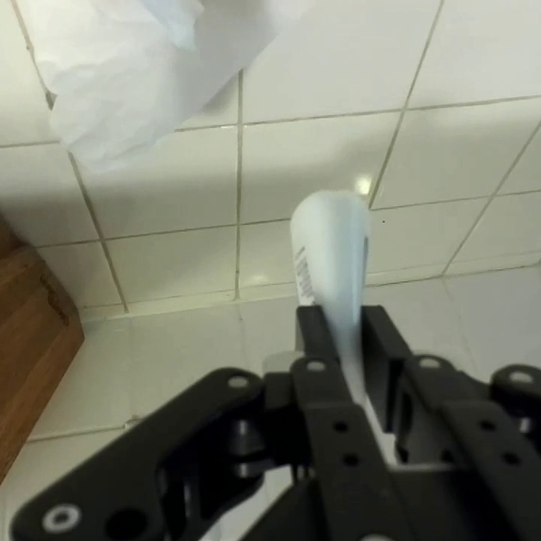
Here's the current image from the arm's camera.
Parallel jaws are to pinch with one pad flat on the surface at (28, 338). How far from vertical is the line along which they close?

89°

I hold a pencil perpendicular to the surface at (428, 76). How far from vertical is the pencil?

0°

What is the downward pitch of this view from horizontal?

29°

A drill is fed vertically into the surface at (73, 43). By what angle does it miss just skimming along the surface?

81°

